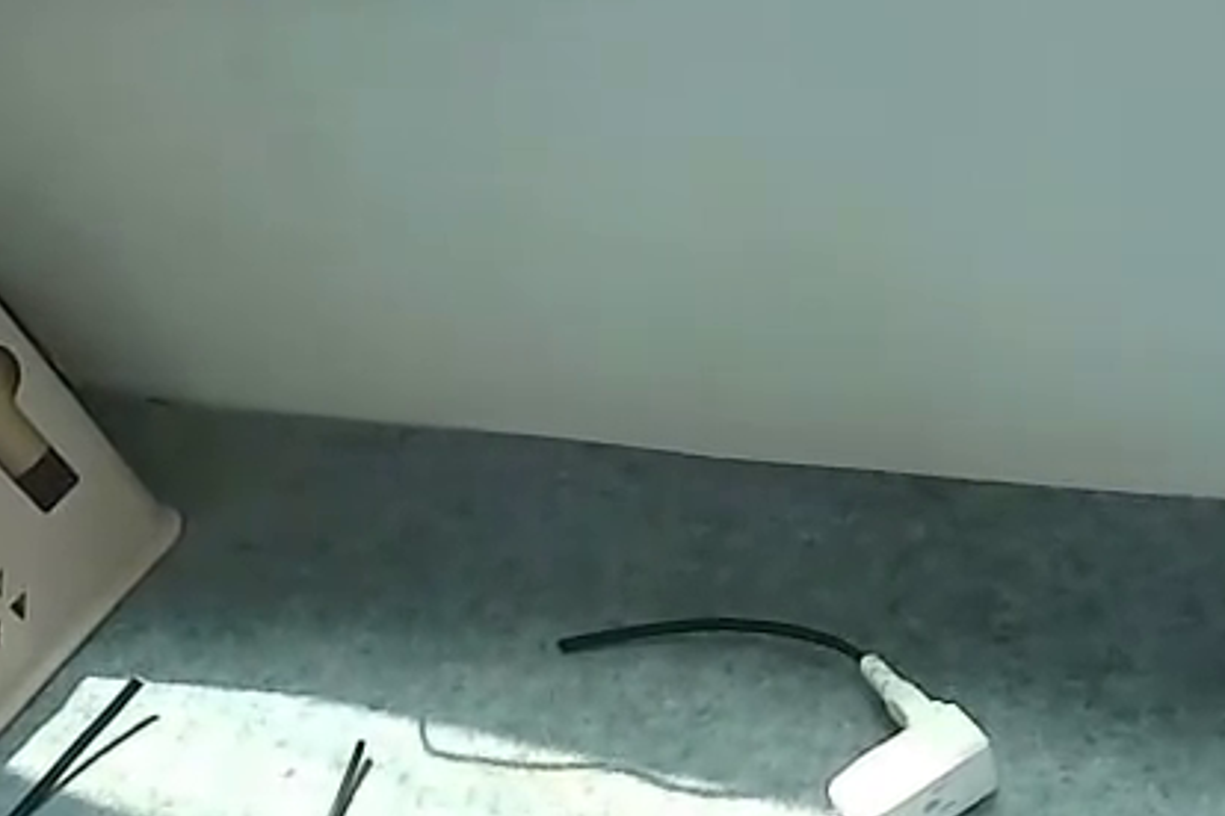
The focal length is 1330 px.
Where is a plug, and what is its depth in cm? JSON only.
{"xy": [918, 779], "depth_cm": 38.8}
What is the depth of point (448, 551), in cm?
54.5
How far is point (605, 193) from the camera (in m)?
0.45
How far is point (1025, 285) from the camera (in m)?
0.41
